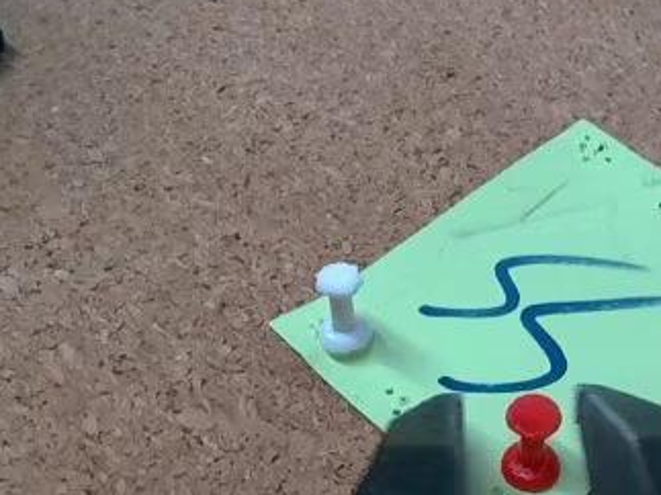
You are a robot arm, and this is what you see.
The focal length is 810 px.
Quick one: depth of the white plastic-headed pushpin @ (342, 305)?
Approximately 11.2 cm.

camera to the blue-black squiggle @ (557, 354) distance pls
Approximately 11.6 cm.

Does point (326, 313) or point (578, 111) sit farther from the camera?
Point (578, 111).

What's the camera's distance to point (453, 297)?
Approximately 12.5 cm.

